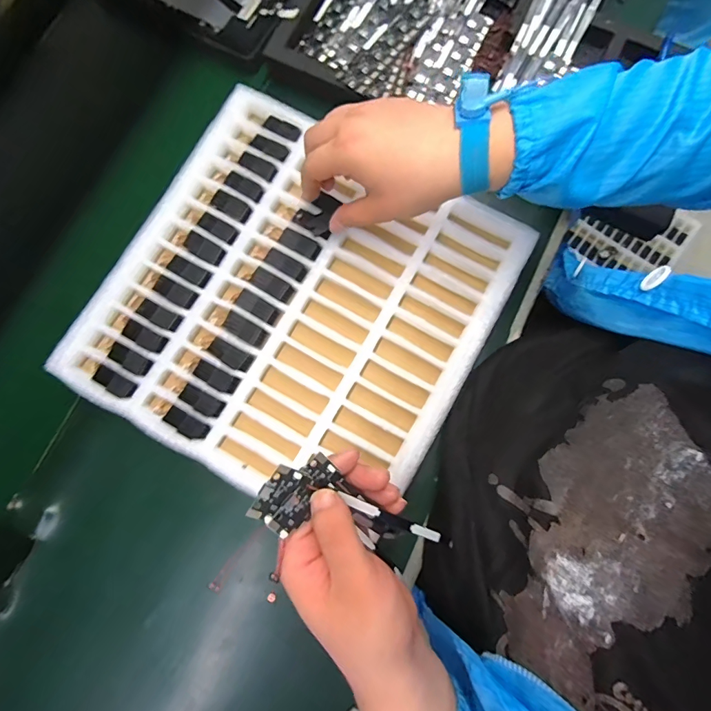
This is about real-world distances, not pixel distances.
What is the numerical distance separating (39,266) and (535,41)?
2.489 feet

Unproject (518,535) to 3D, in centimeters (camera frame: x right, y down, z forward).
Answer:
(11.3, 12.5, 28.4)

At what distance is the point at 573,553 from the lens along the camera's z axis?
0.778 ft

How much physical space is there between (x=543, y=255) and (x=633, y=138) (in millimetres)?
198

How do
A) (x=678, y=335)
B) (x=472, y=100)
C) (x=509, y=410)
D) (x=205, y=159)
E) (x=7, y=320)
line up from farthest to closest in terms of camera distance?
(x=7, y=320)
(x=205, y=159)
(x=509, y=410)
(x=472, y=100)
(x=678, y=335)

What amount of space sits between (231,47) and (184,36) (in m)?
0.083

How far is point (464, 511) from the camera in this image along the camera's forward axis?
0.342 metres

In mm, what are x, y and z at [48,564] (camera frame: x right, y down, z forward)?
(-312, 212, 415)

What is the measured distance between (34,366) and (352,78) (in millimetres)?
551

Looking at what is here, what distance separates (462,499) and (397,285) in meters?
0.201

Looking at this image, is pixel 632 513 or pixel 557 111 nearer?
pixel 632 513

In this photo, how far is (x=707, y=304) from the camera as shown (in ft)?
0.736

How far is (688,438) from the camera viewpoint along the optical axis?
0.208 metres

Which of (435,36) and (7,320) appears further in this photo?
(7,320)

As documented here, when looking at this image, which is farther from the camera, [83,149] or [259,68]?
[83,149]

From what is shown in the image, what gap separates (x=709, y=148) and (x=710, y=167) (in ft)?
0.048

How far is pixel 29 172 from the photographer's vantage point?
639 mm

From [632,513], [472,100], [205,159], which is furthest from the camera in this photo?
[205,159]

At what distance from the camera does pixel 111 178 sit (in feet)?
2.224

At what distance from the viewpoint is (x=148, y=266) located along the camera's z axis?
0.399m

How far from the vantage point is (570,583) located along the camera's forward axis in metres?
0.226

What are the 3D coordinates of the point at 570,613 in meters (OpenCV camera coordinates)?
(0.114, 0.137, 0.217)

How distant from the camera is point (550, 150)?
0.277 metres
